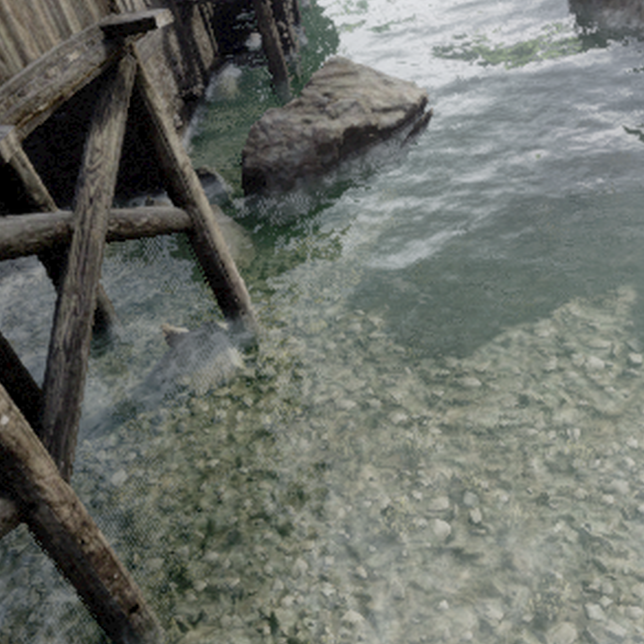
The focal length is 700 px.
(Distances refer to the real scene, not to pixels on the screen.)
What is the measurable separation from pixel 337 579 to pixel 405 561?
2.29 ft

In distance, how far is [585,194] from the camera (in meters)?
11.8

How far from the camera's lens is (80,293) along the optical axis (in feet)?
20.5

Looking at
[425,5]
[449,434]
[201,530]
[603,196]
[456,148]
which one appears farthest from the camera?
[425,5]

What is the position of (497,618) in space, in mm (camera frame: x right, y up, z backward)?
(1562, -2662, -6239)

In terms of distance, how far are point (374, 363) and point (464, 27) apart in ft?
46.5

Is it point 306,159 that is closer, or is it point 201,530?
point 201,530

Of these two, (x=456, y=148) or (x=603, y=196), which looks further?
(x=456, y=148)

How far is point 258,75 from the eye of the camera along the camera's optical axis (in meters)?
19.9

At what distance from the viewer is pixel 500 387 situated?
8.60m

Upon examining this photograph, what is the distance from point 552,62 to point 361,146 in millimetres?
6423

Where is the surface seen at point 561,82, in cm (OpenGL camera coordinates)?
(515, 516, -1571)

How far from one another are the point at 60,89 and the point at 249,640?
5361 mm

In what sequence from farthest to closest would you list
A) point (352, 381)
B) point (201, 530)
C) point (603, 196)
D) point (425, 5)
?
point (425, 5)
point (603, 196)
point (352, 381)
point (201, 530)

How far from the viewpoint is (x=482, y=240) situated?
11363 millimetres

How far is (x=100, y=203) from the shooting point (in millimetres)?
6780

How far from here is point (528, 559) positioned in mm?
6664

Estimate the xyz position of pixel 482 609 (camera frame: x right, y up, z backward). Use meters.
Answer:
(1.45, -2.62, -6.33)

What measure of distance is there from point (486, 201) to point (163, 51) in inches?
325

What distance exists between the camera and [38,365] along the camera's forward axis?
10.5 meters

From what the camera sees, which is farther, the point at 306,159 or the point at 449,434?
the point at 306,159

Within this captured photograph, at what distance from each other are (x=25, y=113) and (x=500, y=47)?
1529 cm

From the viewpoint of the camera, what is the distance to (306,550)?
284 inches
